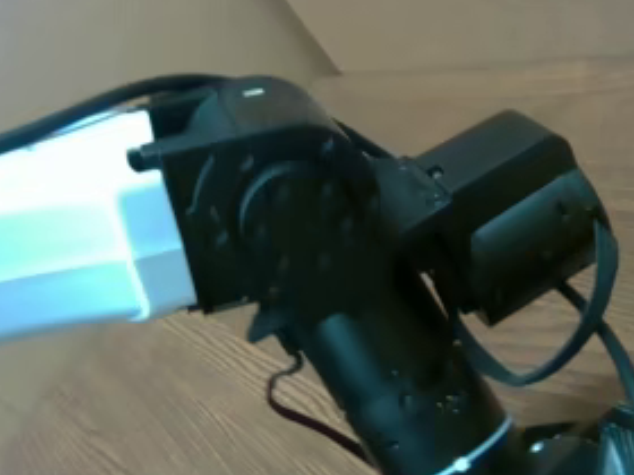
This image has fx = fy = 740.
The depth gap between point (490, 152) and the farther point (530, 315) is 9 inches.
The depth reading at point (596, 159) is 22 inches.
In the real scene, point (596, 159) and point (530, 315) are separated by 6 inches, point to point.
